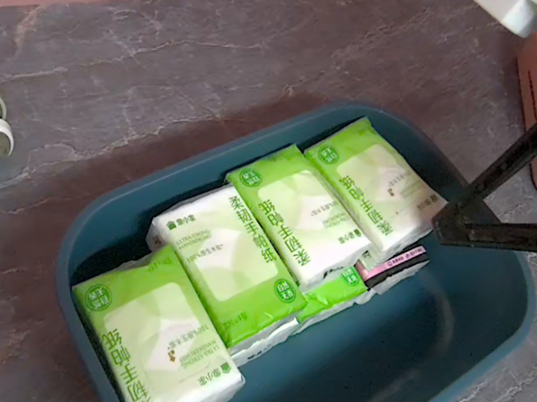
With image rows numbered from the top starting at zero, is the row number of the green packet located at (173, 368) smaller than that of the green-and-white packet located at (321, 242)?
no
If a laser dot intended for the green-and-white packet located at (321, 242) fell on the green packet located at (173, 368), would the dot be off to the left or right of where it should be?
left
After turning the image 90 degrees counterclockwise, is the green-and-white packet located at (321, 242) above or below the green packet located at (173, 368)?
above
